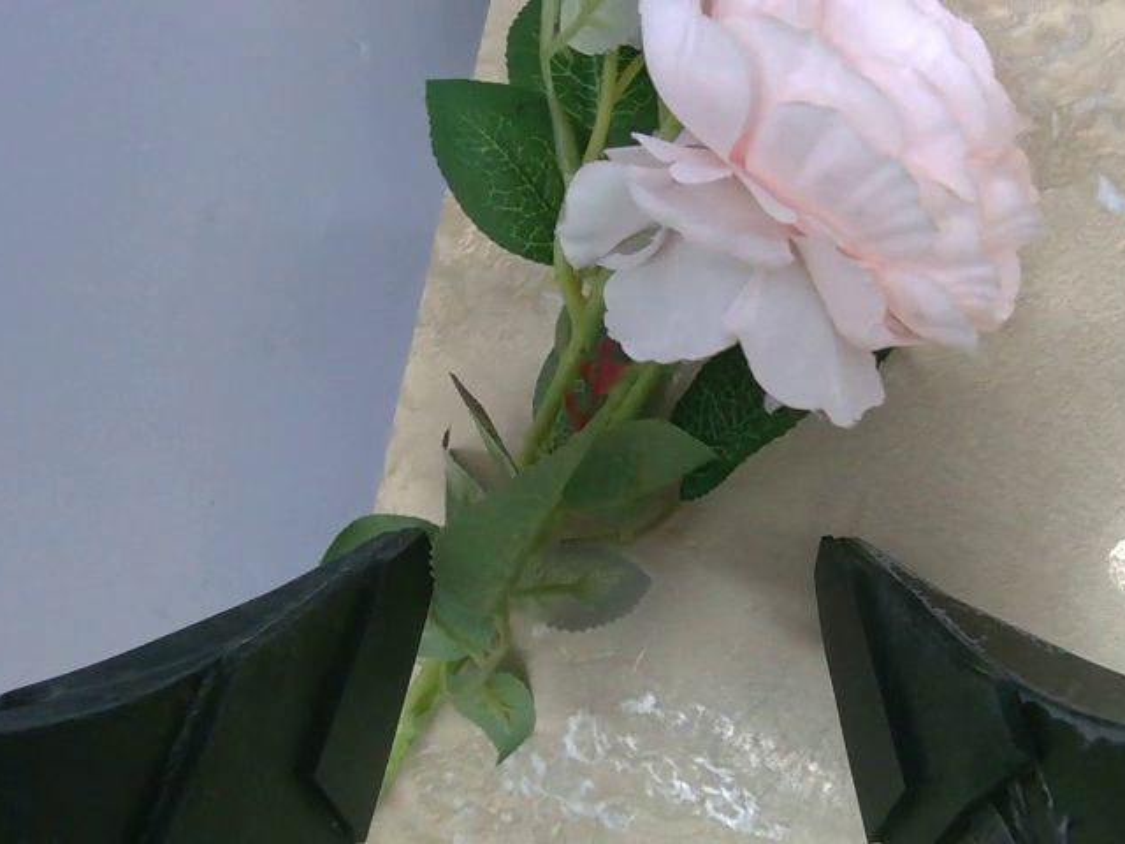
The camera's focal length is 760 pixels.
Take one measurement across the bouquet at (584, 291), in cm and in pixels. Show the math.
True size ~ 8.7 cm
Endpoints: (427, 111), (737, 465)
Size in the image = sqrt((737 - 427)**2 + (465 - 111)**2) = 471 px
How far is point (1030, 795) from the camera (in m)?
0.066
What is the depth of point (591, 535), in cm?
16.3
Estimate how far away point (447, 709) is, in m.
0.198
